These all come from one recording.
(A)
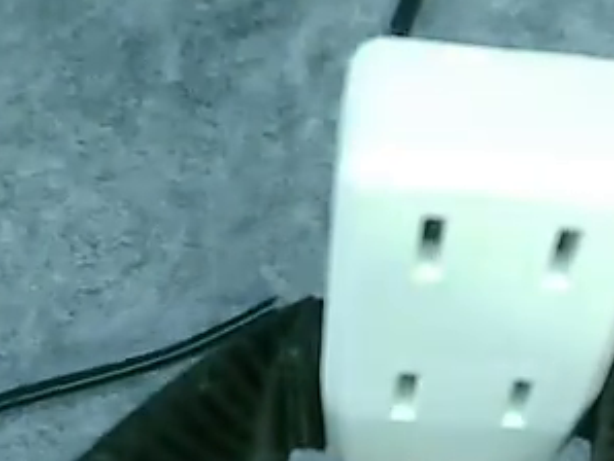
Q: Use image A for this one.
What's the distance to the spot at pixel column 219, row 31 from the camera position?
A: 15.8 centimeters.
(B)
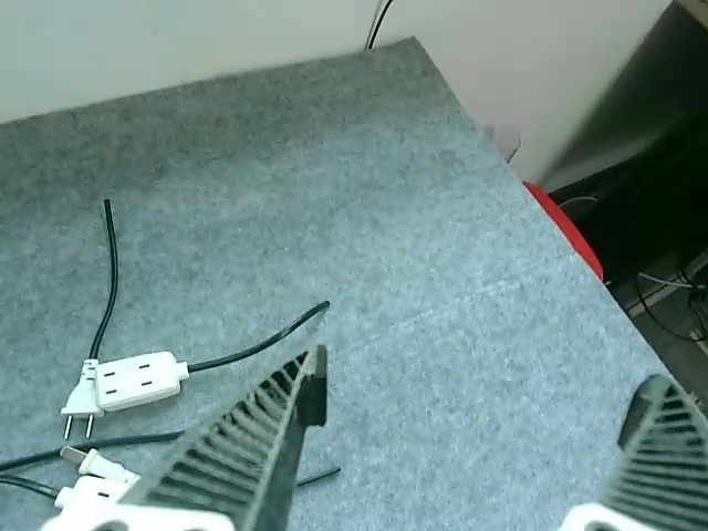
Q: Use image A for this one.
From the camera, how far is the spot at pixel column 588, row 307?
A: 9.6 centimeters.
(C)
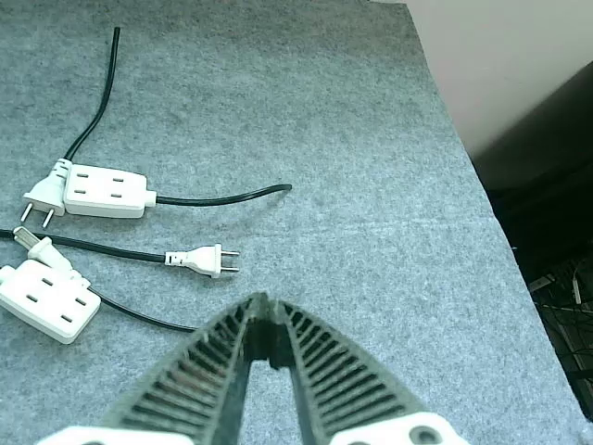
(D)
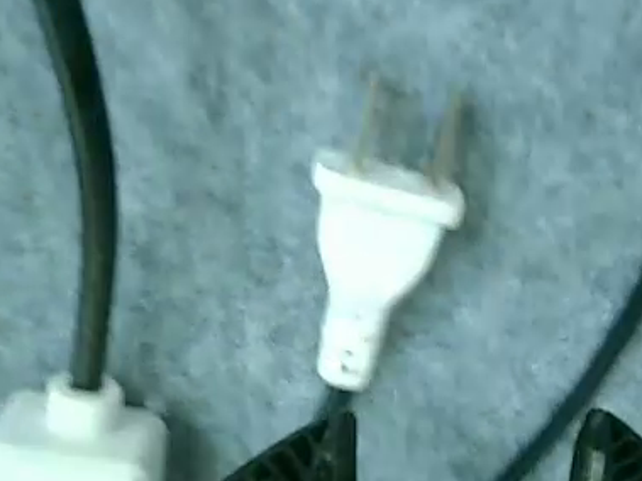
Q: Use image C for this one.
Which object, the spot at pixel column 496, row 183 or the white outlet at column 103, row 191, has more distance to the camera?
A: The spot at pixel column 496, row 183.
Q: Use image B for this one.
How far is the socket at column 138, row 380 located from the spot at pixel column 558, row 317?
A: 35.2 centimeters.
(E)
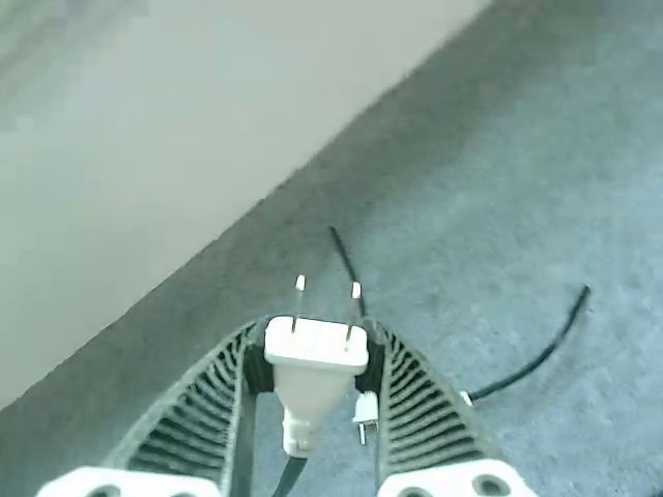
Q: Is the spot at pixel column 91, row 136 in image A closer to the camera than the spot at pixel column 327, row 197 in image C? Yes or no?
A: Yes.
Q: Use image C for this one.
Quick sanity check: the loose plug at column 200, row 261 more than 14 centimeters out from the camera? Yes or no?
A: Yes.
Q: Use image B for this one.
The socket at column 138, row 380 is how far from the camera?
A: 33.3 centimeters.
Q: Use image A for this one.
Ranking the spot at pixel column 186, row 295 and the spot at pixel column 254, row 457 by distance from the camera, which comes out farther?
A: The spot at pixel column 186, row 295.
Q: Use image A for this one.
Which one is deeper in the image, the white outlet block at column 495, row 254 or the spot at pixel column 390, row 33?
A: The spot at pixel column 390, row 33.
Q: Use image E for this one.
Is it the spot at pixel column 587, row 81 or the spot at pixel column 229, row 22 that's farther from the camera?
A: The spot at pixel column 587, row 81.
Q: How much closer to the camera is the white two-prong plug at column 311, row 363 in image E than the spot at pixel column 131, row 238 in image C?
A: 18.5 centimeters.
